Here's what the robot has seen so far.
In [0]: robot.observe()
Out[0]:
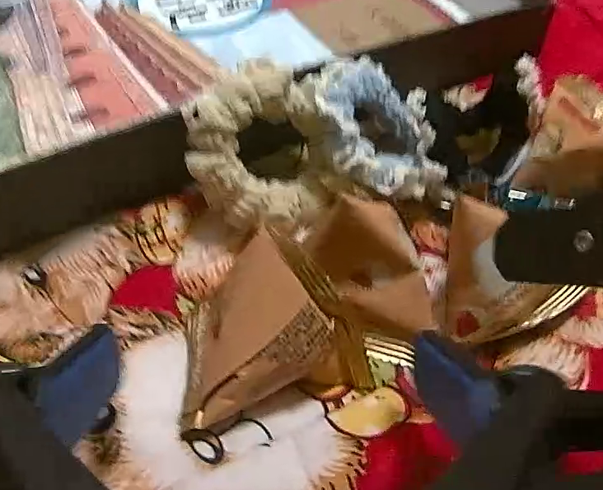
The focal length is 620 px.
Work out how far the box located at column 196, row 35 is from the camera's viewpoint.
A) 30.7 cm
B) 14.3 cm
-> A
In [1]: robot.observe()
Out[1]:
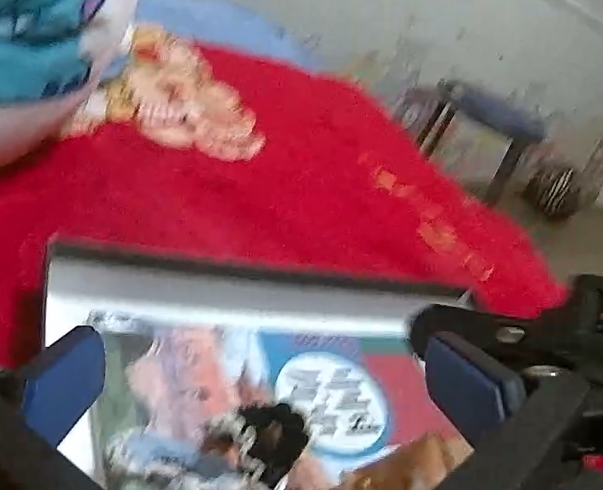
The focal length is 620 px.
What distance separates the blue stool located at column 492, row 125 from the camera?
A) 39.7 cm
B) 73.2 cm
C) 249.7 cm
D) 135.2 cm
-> D
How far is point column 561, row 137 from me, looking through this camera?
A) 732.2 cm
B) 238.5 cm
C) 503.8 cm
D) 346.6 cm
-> B
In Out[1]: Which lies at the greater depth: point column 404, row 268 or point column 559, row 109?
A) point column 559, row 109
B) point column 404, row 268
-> A
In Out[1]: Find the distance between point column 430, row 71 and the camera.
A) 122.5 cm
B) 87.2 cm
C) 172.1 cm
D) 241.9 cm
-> C
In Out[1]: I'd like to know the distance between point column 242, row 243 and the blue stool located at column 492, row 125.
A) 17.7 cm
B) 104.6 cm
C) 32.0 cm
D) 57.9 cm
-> B
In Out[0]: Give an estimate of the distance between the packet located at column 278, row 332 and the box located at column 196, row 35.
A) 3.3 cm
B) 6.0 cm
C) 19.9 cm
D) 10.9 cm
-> C
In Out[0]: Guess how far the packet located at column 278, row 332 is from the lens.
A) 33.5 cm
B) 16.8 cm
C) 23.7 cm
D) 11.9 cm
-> B
